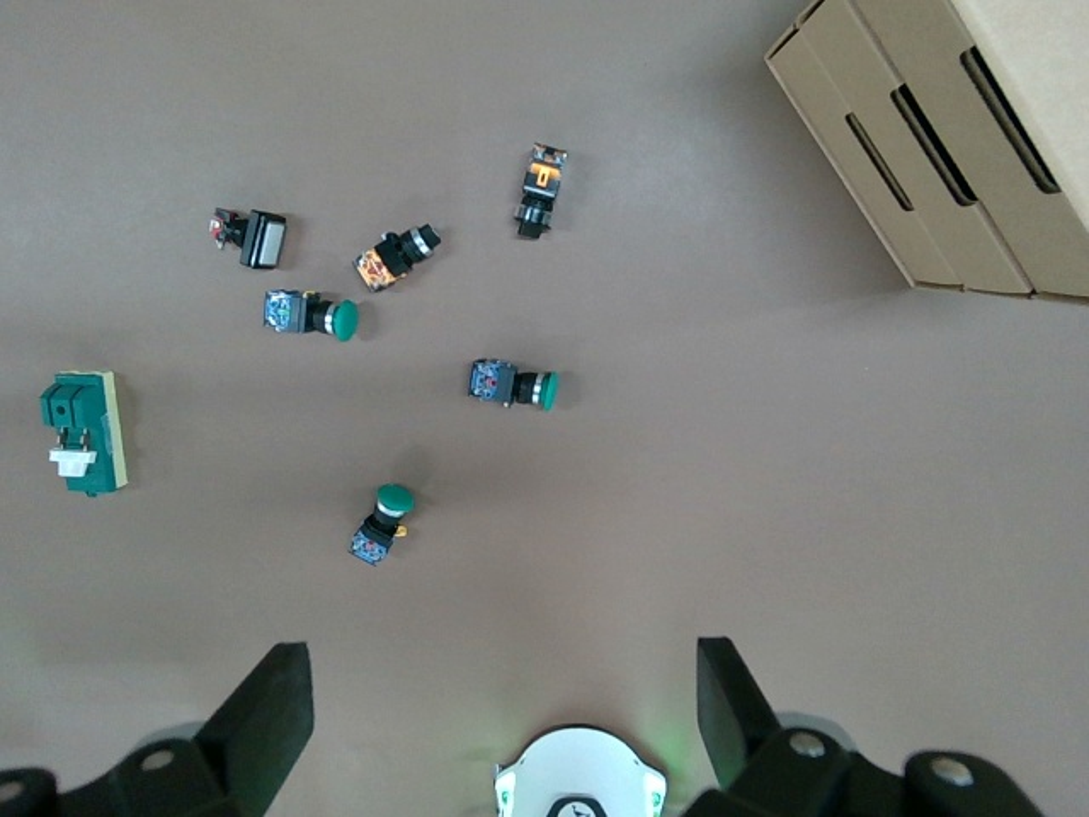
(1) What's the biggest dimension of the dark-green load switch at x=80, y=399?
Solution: approximately 124 mm
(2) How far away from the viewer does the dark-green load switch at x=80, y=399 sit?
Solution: approximately 619 mm
